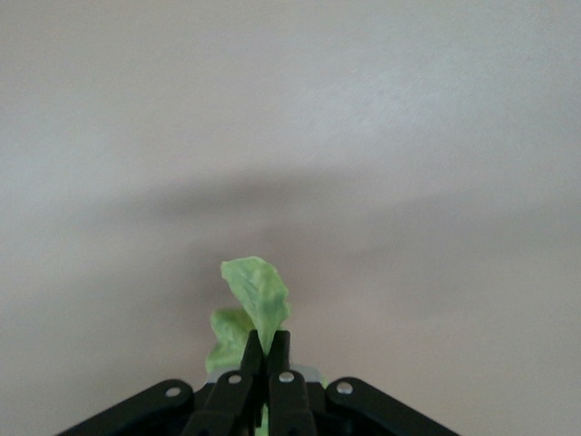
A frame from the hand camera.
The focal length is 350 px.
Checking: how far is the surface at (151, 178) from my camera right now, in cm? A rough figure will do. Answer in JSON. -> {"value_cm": 31}
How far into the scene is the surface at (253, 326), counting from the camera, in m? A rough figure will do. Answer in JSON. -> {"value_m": 0.17}
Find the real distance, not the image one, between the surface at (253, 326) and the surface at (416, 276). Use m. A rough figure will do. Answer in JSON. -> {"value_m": 0.20}
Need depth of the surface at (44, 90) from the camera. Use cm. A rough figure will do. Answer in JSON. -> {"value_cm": 30}
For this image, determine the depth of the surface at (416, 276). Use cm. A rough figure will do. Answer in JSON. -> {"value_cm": 32}
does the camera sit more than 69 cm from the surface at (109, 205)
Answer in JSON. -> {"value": false}
